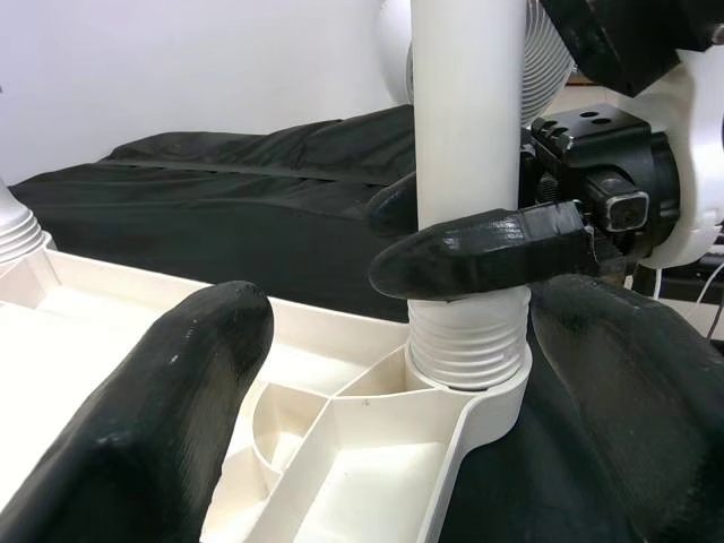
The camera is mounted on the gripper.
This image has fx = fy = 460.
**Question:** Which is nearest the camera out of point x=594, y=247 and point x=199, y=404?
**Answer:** point x=199, y=404

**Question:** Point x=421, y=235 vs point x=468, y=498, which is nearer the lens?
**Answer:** point x=421, y=235

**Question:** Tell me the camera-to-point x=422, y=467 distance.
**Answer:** around 0.191 metres

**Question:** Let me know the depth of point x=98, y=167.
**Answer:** around 0.543 metres

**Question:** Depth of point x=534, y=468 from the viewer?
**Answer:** around 0.188 metres

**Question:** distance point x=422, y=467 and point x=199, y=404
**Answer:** around 0.150 metres

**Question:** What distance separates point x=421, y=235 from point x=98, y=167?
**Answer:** around 0.524 metres

